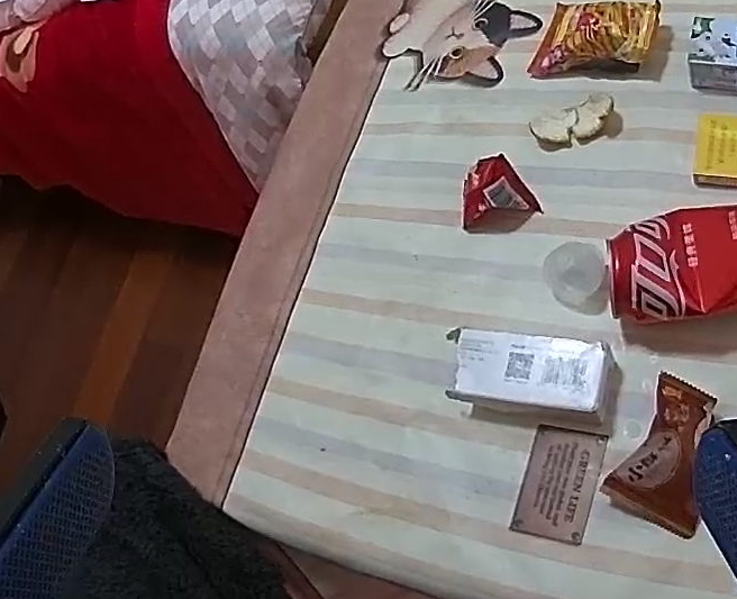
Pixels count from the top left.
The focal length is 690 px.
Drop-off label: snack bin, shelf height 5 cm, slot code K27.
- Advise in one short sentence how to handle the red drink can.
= Grip it gently around its sides, as the thin metal could dent.
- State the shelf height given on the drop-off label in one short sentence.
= The shelf height is 5 cm.
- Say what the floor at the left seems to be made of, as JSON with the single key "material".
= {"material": "wood"}
- Find the distance between the brown wrapper at (657, 452) and the camera. I need it in centimeters. Number only.
= 37.9
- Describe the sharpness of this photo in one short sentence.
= The photo is slightly soft, with fine print hard to read.
